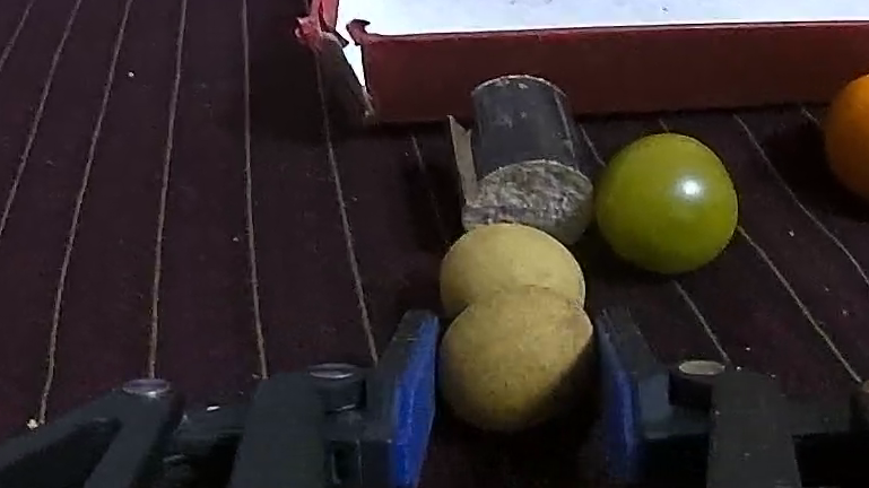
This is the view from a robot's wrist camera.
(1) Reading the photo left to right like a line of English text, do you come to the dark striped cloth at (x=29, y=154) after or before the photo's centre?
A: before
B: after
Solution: A: before
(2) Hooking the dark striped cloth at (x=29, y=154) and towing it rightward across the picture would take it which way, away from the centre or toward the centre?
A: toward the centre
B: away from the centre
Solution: A: toward the centre
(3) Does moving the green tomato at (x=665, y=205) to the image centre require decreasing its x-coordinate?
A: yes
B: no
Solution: A: yes
